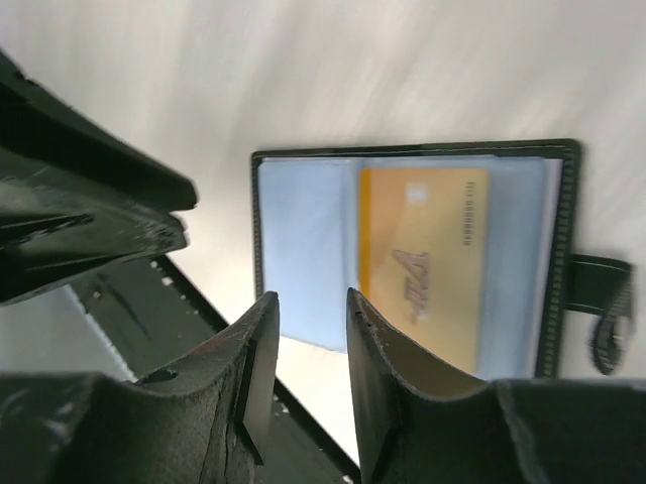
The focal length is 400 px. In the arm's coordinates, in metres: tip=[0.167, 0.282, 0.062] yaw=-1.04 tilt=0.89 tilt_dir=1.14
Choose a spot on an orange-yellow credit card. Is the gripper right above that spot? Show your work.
Orange-yellow credit card: pixel (422, 217)
Spot straight below the gripper: (367, 275)
Error right in the image ≈ 0.025 m
Error up in the image ≈ 0.029 m
Image right, in the arm's axes = (cos(yaw), sin(yaw)) = (cos(-1.04), sin(-1.04)) = (0.506, -0.862)
Image up, in the arm's axes = (-sin(yaw), cos(yaw)) = (0.862, 0.506)
Move = error right × image right + error up × image up = 0.025 × (0.506, -0.862) + 0.029 × (0.862, 0.506) = (0.038, -0.007) m
Goal = tip + move = (0.167, 0.282) + (0.038, -0.007) = (0.205, 0.275) m
Length of the move = √(0.038² + (-0.007)²) = 0.039 m
Lined up (within 0.02 m)? 0.039 ≥ 0.02, so no
